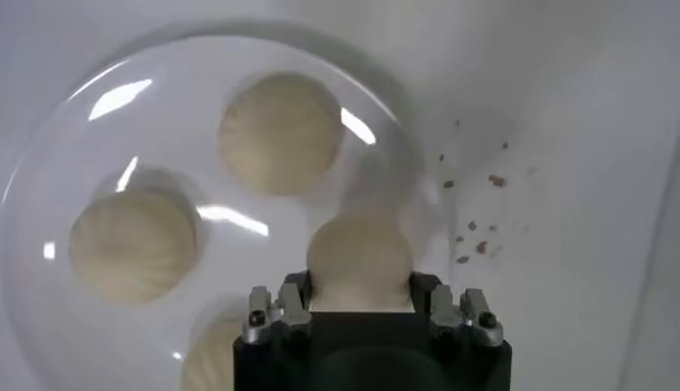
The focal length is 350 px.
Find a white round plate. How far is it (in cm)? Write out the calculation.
Pixel: (129, 136)
Edges: (137, 54), (244, 306)
Span in pixels = sqrt((244 - 137)**2 + (306 - 54)**2) = 274 px
Physical span ~ 19.7 cm
Depth = focal length * physical span / span in pixels = 350 * 19.7 / 274 = 25.2 cm
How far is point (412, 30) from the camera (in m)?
0.275
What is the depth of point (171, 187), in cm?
26.4
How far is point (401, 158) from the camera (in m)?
0.264
